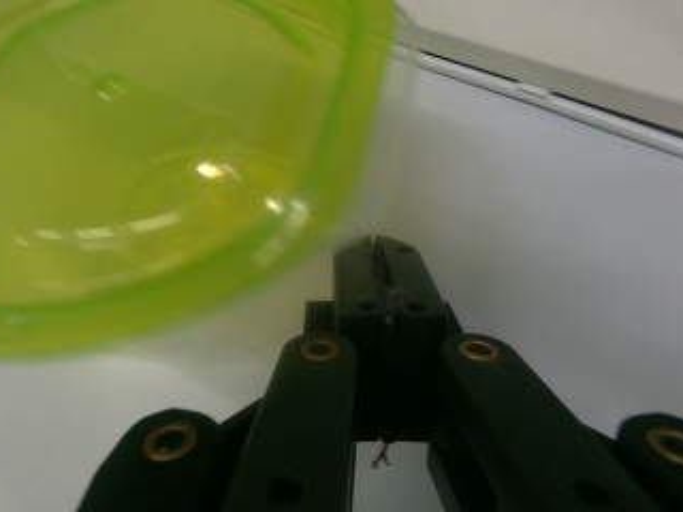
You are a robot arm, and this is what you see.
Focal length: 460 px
Prompt: What is the depth value of point column 82, row 446?
Response: ~4.4 inches.

Prompt: Measure the straight-line distance from point column 632, row 361 to the lid at column 109, row 161.
Response: ~6.4 inches.

Prompt: How much distance lies between point column 280, row 182 and point column 427, row 382, point to point?
Response: ~3.0 inches.

Prompt: What's the camera depth reading for point column 632, row 361?
Response: ~4.3 inches.

Prompt: Give me the direct distance from point column 259, row 156 to point column 82, row 446.
Response: ~3.6 inches.

Prompt: How far does the camera sit from the lid at column 109, row 161?
Response: ~6.0 inches.

Prompt: Who's farther from the camera here, point column 427, row 382 or point column 628, row 323?
Response: Point column 628, row 323.

Prompt: Is point column 165, row 357 more in the foreground than point column 259, row 156? Return a boolean.
Response: True

